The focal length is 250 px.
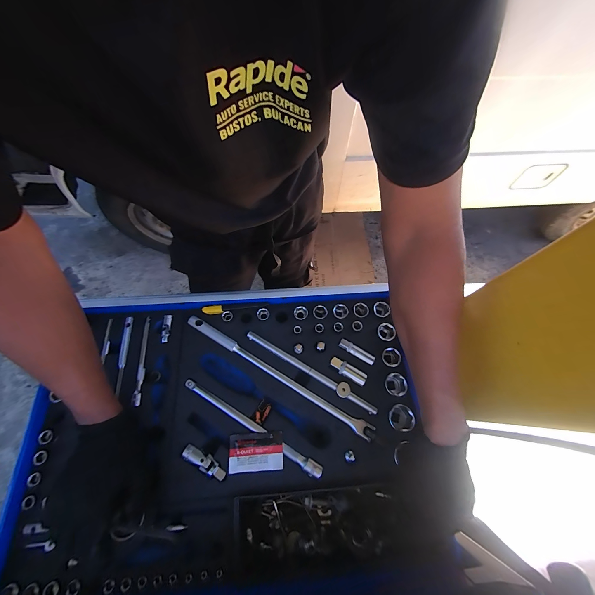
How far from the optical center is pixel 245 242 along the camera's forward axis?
1.748 ft

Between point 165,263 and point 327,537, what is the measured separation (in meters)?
1.574

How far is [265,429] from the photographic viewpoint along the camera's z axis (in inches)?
15.66

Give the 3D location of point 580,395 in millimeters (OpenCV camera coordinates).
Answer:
(291, 100, 261)

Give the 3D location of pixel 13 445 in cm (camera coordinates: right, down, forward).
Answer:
(-134.5, 70.2, 120.6)

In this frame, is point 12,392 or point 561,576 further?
point 12,392

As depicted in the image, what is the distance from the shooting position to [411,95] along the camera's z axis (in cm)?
18.3

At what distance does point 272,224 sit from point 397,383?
0.365 meters

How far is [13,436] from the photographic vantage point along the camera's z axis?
4.002ft

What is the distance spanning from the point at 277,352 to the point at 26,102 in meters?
0.383

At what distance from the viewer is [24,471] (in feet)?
1.154

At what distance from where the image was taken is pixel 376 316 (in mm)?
459

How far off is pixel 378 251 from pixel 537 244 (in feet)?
3.143

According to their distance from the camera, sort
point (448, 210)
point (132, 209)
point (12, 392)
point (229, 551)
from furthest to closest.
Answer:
point (12, 392)
point (132, 209)
point (229, 551)
point (448, 210)

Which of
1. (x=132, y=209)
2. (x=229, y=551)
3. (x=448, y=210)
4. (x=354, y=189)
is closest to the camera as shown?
(x=448, y=210)

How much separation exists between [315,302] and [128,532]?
40.0cm

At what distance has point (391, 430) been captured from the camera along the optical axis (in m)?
0.400

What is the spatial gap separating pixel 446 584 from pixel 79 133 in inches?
24.30

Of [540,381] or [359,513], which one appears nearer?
[540,381]

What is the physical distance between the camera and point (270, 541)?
36.2cm

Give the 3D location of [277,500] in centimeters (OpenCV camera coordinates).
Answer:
(-3.1, 30.4, 38.0)

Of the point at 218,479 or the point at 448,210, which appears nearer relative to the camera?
the point at 448,210

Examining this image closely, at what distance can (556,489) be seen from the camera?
1725 mm
